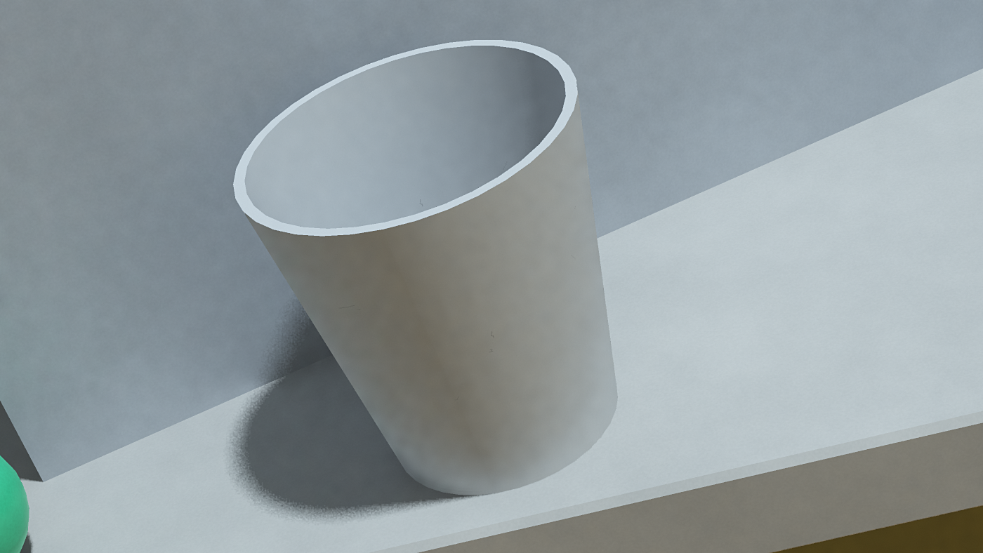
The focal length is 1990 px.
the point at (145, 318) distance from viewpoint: 571 millimeters
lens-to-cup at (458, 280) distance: 472 millimeters
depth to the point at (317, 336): 592 millimeters
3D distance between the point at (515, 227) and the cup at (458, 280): 18 millimeters
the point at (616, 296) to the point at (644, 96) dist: 61 millimeters
